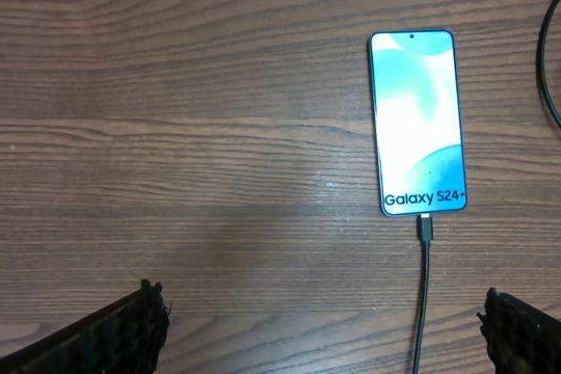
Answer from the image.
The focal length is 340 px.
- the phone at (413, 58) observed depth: 0.29 m
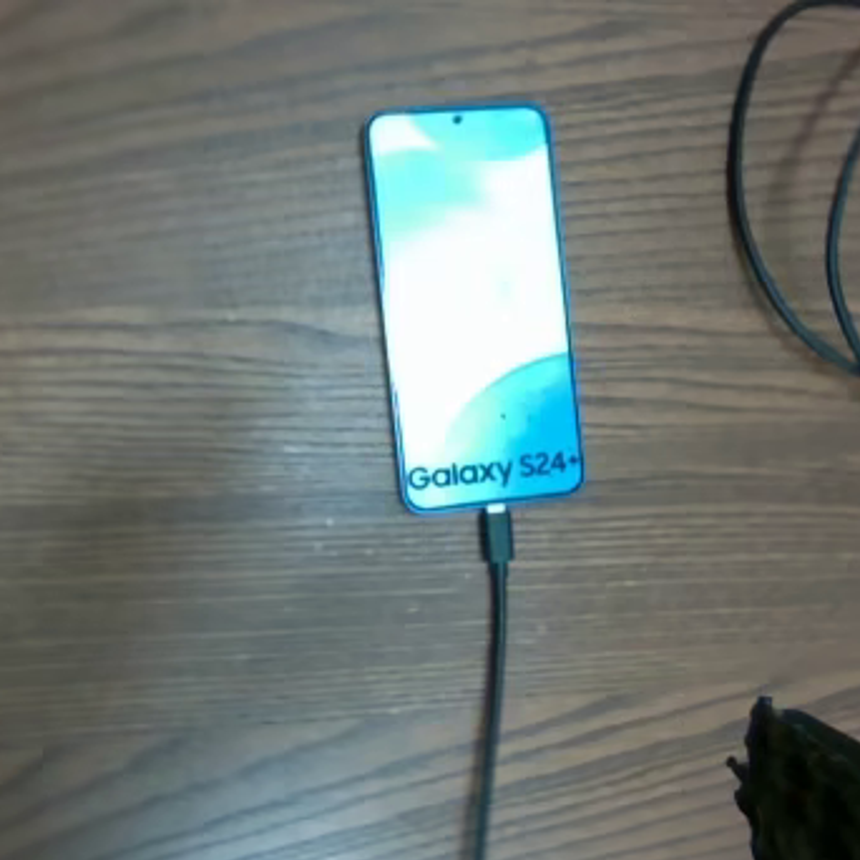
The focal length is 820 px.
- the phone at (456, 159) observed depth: 0.32 m
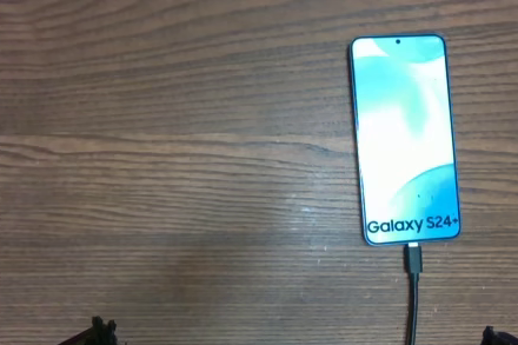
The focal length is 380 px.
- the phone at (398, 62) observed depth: 0.29 m
